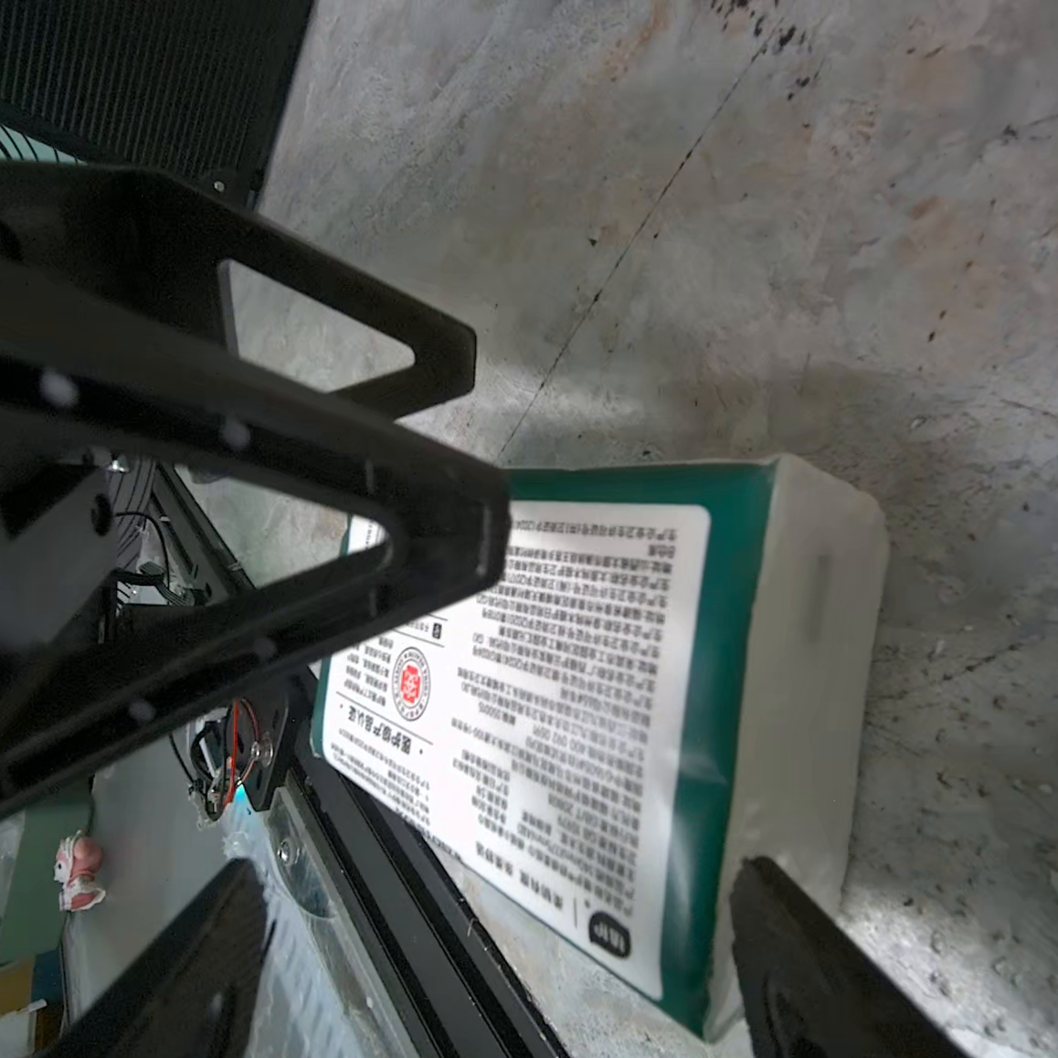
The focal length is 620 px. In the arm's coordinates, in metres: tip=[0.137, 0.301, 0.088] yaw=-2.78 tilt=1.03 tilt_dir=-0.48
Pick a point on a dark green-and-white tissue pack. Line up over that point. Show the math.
Dark green-and-white tissue pack: at (636, 701)
Spot straight below the gripper: (613, 859)
Error right in the picture ≈ 0.007 m
Error up in the picture ≈ 0.026 m
Picture right, in the arm's axes = (cos(yaw), sin(yaw)) = (cos(-2.78), sin(-2.78)) = (-0.935, -0.354)
Picture up, in the arm's axes = (-sin(yaw), cos(yaw)) = (0.354, -0.935)
Move = error right · picture right + error up · picture up = 0.007 · (-0.935, -0.354) + 0.026 · (0.354, -0.935) = (0.003, -0.027) m
New position = tip + move = (0.137, 0.301) + (0.003, -0.027) = (0.140, 0.274) m
Length of the move = √(0.003² + (-0.027)²) = 0.027 m
Already lined up (within 0.02 m)? 0.027 ≥ 0.02, so no
